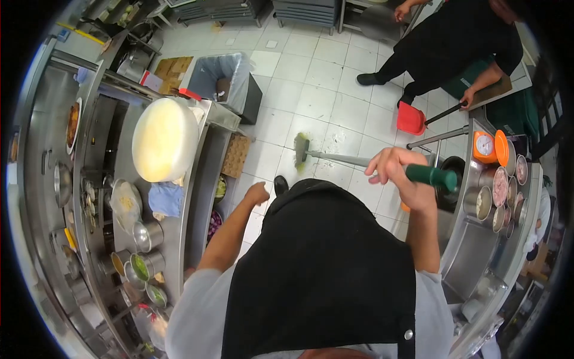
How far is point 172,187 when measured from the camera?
0.70 m

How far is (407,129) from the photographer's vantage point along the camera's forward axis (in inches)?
50.21

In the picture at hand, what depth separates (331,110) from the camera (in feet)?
4.83

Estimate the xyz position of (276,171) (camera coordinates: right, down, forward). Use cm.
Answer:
(-11.0, -8.3, 154.3)

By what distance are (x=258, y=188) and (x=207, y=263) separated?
1.126ft

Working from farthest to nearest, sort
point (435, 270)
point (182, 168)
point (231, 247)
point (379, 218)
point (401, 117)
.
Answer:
point (379, 218) > point (401, 117) > point (182, 168) > point (231, 247) > point (435, 270)

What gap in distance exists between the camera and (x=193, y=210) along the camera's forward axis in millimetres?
1038

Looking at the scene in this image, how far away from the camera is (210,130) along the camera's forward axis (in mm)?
1022

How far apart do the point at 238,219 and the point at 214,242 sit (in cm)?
11.1

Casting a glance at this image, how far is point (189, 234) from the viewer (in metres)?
1.04

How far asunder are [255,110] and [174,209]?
3.564ft

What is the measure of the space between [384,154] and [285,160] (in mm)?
1286

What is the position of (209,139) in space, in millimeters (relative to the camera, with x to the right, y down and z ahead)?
(-485, -248, 1021)

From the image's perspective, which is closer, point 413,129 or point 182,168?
point 182,168

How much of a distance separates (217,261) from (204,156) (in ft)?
2.52

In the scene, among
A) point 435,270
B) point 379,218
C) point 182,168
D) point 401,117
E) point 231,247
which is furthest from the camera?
point 379,218

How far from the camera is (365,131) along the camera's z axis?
4.781 feet

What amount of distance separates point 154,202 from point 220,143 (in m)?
0.53

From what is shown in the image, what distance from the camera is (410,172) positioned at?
21.6 cm

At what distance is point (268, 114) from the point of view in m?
1.55

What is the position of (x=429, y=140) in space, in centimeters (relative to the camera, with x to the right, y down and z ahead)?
(110.9, -32.0, 113.3)

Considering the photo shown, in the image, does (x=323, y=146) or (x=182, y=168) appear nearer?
(x=182, y=168)
